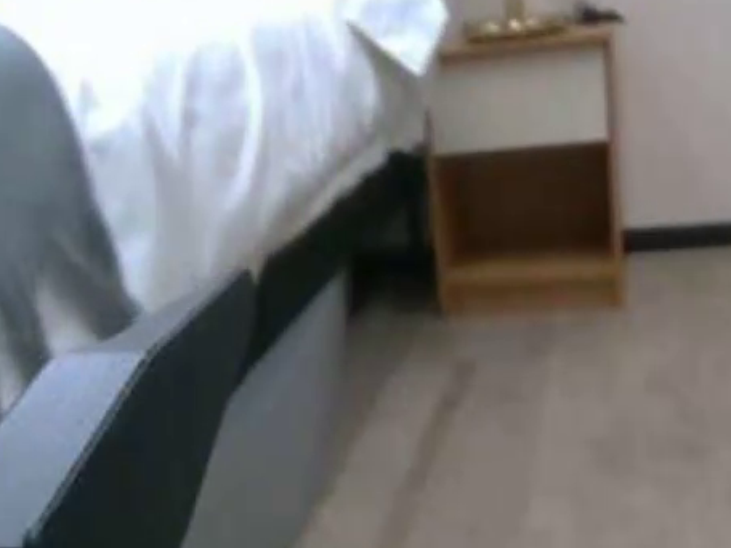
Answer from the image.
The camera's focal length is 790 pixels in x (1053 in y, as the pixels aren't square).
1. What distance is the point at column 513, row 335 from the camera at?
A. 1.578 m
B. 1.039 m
A
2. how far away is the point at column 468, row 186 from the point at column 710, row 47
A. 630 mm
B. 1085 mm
A
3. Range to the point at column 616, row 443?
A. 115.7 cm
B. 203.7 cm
A
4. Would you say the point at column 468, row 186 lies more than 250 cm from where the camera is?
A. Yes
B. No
B
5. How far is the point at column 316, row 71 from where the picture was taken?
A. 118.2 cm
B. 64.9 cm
A
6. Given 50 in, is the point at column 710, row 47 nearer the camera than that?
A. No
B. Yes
A
